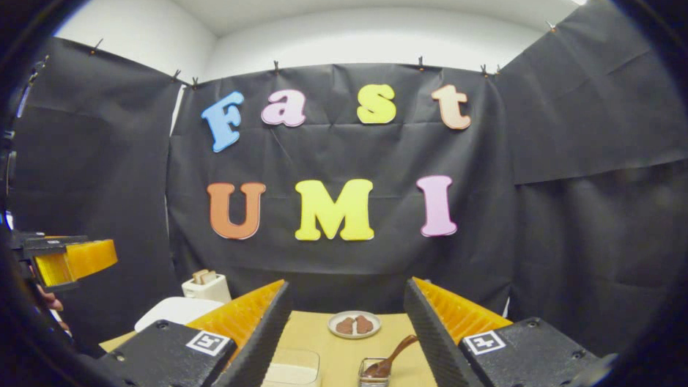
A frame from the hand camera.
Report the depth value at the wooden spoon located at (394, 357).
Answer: 427 mm
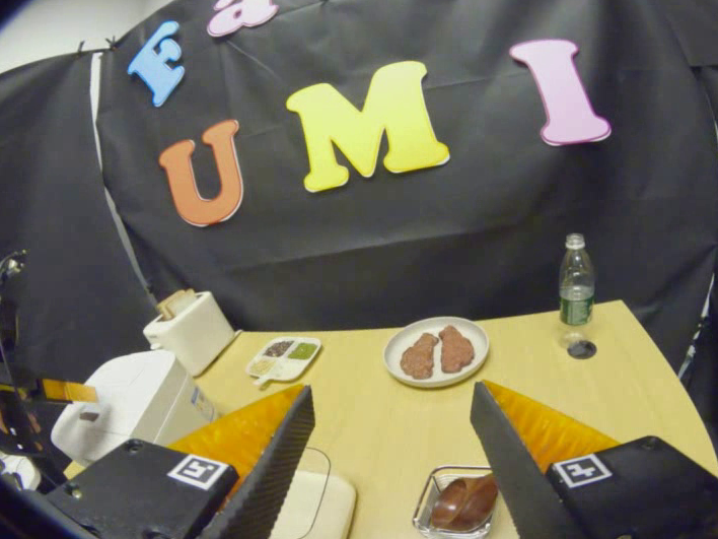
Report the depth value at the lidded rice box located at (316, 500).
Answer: 317 mm
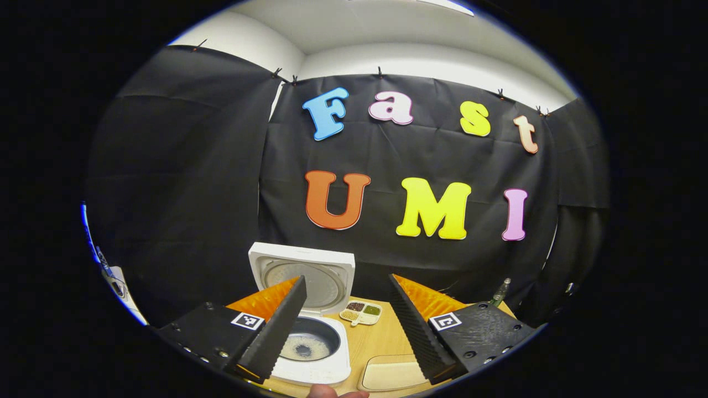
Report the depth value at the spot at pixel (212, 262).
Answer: 585 mm
